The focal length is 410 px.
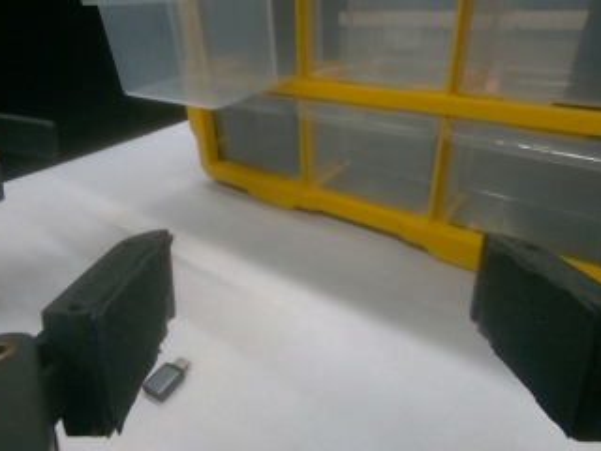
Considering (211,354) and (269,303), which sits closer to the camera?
(211,354)

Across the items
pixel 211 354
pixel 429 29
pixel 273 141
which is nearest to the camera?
pixel 211 354

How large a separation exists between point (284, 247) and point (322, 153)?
9.0 centimetres

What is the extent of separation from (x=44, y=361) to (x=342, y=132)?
30.4 cm

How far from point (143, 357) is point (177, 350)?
18.1cm

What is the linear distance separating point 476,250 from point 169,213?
0.909ft

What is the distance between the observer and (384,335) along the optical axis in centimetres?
25.2

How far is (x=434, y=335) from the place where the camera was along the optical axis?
251mm

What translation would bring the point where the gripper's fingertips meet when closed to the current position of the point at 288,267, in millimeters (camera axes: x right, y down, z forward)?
(-14, 26, 204)

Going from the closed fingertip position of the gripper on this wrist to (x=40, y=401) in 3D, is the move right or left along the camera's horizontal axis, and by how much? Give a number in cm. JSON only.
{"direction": "left", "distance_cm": 3.7}

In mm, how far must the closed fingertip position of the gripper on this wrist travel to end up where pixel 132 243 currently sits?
48

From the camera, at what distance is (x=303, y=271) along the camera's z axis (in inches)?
12.26

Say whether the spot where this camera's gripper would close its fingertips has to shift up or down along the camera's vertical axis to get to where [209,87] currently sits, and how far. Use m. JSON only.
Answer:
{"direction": "up", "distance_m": 0.098}

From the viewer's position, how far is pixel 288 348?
0.245m

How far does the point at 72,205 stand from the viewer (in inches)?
16.63

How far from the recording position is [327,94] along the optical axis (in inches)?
12.56

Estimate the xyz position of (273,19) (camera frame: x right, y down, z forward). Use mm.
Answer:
(-20, -147, 291)

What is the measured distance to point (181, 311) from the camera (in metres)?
0.277

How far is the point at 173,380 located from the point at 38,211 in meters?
0.298

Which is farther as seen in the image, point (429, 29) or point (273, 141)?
point (273, 141)

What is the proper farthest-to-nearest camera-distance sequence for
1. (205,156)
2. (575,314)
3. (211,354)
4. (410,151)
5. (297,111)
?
1. (205,156)
2. (297,111)
3. (410,151)
4. (211,354)
5. (575,314)

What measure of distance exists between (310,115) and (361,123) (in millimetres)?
46

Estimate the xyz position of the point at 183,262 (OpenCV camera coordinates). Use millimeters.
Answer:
(-96, 30, 329)

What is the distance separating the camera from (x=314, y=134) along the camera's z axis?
1.168ft

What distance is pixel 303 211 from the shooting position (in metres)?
0.391

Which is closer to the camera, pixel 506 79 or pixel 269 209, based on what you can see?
pixel 506 79

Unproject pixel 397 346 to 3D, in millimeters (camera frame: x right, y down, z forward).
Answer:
(57, 72, 244)
